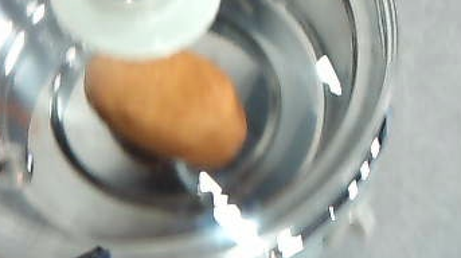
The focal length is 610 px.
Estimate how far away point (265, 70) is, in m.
0.41
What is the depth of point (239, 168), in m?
0.39
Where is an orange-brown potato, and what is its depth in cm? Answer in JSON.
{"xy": [174, 106], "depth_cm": 30.9}
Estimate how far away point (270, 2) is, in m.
0.39
